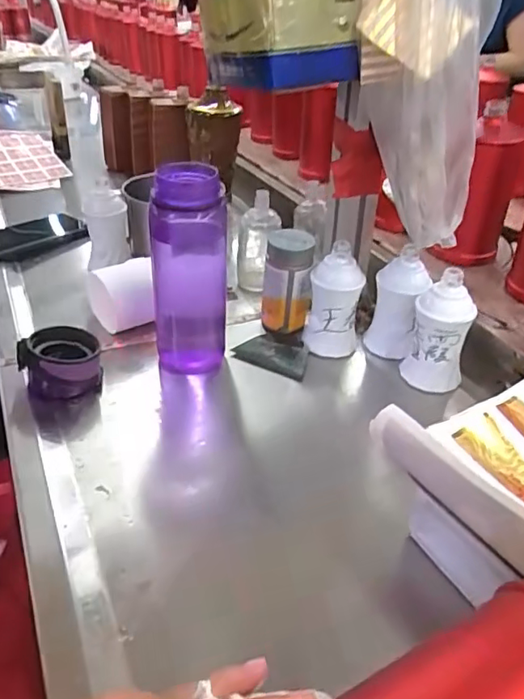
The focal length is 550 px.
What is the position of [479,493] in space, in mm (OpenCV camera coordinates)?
(118, 78, 306)

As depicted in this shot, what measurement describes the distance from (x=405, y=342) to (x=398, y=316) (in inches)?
1.15

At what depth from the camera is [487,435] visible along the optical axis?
0.41 meters

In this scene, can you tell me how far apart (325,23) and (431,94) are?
0.10 metres

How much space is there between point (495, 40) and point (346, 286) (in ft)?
5.61

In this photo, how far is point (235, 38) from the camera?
0.45 m

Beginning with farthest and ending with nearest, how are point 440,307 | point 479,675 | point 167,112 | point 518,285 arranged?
point 167,112
point 518,285
point 440,307
point 479,675

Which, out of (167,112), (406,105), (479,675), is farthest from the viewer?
(167,112)

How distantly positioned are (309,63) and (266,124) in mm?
843

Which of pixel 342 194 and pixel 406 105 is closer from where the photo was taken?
pixel 406 105

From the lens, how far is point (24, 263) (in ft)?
2.46

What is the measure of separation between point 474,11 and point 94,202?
47.0 centimetres

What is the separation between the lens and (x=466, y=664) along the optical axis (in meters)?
0.21

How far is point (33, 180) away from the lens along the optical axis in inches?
39.93

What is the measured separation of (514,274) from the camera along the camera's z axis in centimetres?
66.2

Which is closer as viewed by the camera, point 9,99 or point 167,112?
point 167,112

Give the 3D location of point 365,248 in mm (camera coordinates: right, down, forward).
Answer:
(122, -119, 657)

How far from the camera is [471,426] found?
16.26 inches

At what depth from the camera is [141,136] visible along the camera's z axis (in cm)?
103.4

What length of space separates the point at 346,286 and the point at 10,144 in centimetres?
82.4

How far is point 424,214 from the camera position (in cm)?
48.4

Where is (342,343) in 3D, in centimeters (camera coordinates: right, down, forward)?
(8.6, -0.7, 59.7)
